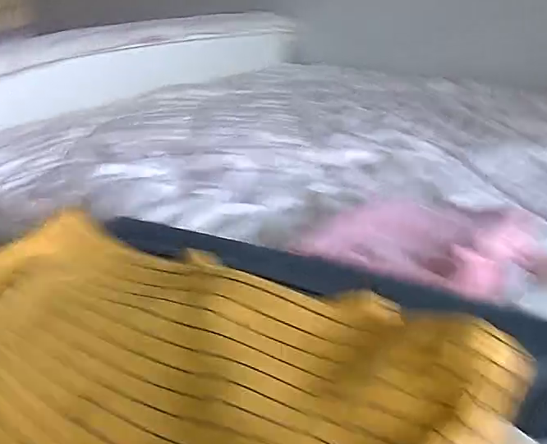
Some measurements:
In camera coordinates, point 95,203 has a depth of 79.8 cm.
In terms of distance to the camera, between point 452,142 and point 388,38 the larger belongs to point 388,38.
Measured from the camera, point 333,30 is 234.3 cm away.
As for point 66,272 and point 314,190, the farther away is point 314,190.
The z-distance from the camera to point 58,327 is 33.7 cm.
